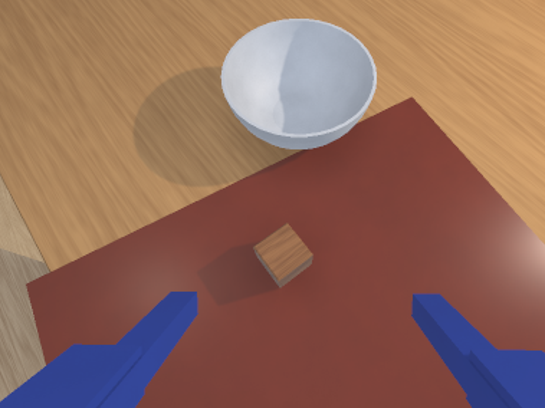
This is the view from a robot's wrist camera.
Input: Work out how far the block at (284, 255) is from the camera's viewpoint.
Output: 25.9 cm
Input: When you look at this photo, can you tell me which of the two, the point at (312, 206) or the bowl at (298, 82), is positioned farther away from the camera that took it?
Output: The bowl at (298, 82)
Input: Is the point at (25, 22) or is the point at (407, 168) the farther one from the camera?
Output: The point at (25, 22)
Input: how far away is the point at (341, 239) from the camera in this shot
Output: 29.6 cm
